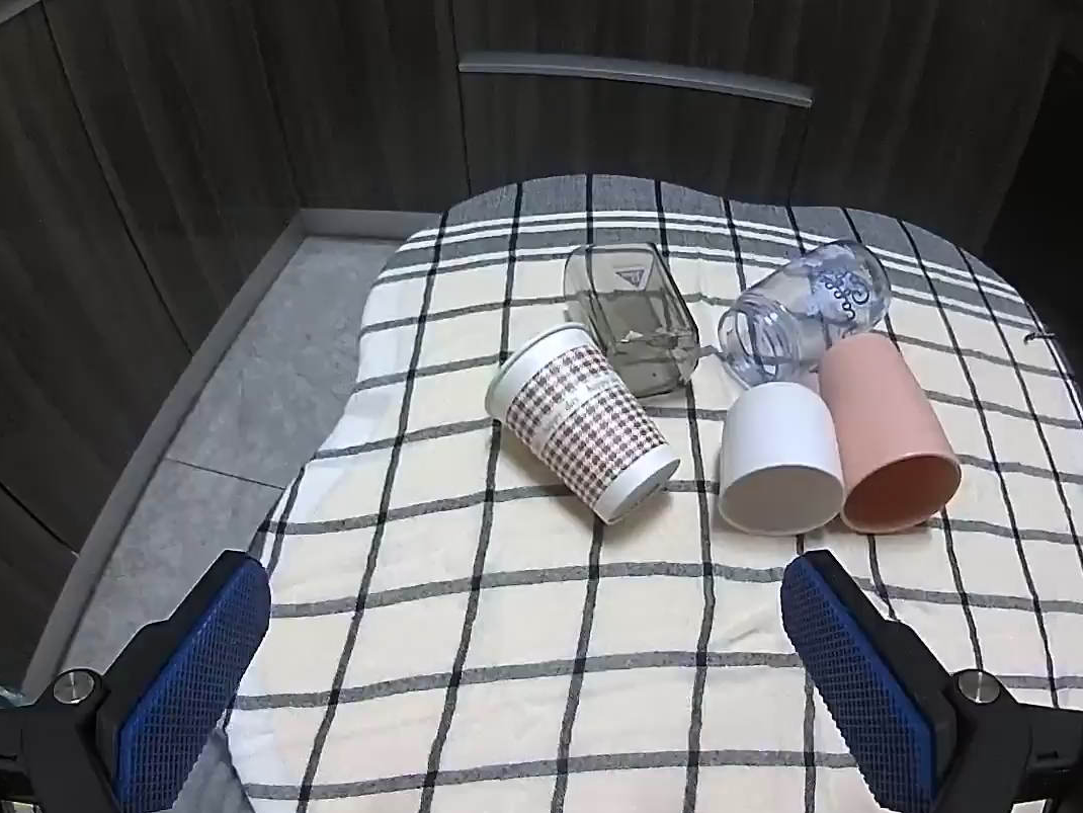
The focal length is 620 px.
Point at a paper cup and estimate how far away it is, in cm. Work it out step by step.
Position in the image: (558, 393)
Endpoints: (519, 349), (640, 501)
Size in the image = √((640 − 519)² + (501 − 349)²) = 194 px
True size ≈ 10.0 cm
Depth = focal length × true size / size in the image = 620 × 10.0 / 194 = 32.0 cm
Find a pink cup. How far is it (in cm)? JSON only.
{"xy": [866, 380], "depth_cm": 31.9}
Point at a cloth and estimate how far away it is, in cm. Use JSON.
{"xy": [540, 740], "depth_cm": 25.5}
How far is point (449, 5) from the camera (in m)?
0.87
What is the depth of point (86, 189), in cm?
65.8
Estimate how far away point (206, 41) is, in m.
0.82
